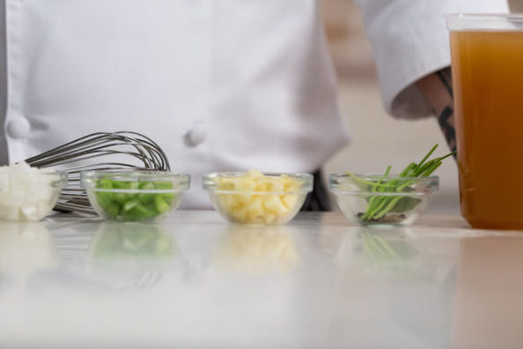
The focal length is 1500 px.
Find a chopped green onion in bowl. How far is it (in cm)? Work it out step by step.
Location: (387, 193)
Opposite edges: (338, 204), (437, 181)
Apparent size = √((437 - 338)² + (204 - 181)²) = 102 px
Actual size ≈ 7.0 cm
Distance from the camera = focal length · actual size / apparent size = 1500 · 7.0 / 102 = 102.9 cm
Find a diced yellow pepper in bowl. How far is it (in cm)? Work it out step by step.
Location: (258, 196)
Opposite edges: (209, 195), (305, 196)
Apparent size = √((305 - 209)² + (196 - 195)²) = 96 px
Actual size ≈ 6.6 cm
Distance from the camera = focal length · actual size / apparent size = 1500 · 6.6 / 96 = 103.1 cm
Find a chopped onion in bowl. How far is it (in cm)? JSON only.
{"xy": [11, 190], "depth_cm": 102.6}
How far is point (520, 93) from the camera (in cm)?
100.8
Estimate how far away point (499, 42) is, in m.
1.010
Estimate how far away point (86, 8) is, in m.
1.373
